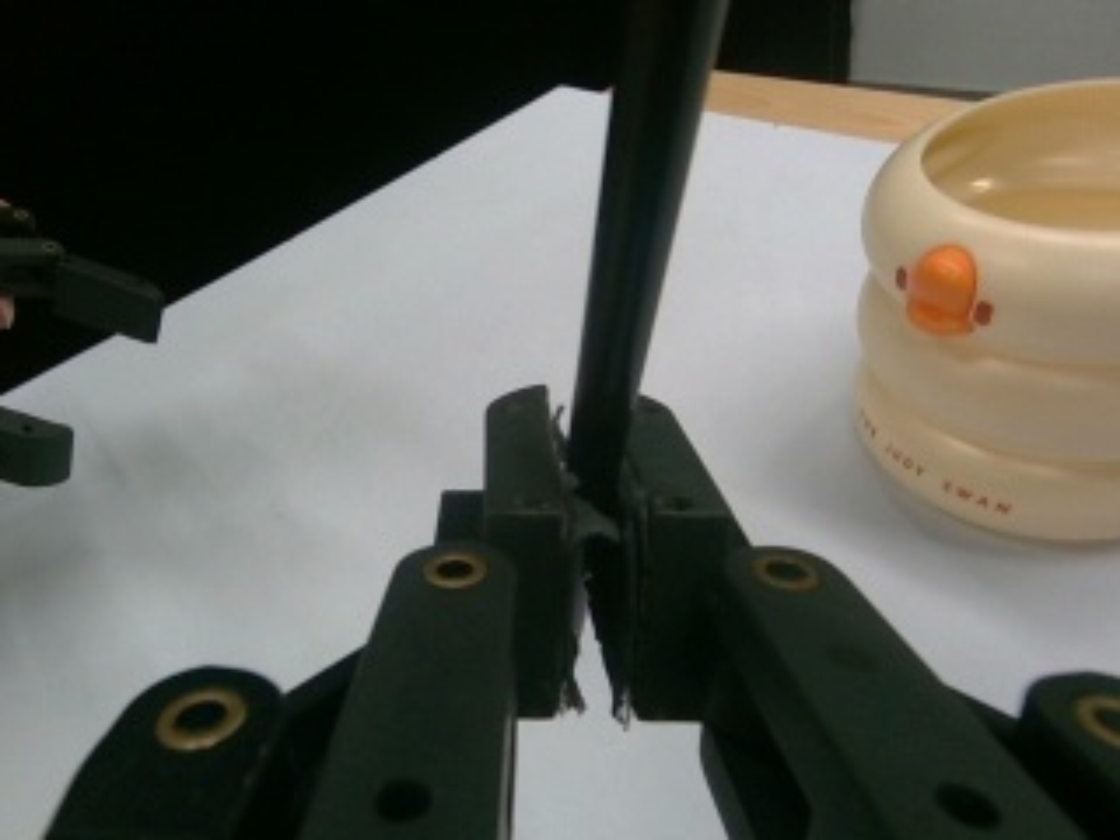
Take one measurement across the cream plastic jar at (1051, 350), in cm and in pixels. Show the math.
Physical span: about 12.6 cm
Endpoints: (1051, 85), (1051, 537)
Span in pixels = 537 - 85 = 452 px
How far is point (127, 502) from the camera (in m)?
0.34
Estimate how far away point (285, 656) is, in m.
0.26
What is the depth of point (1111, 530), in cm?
20.4
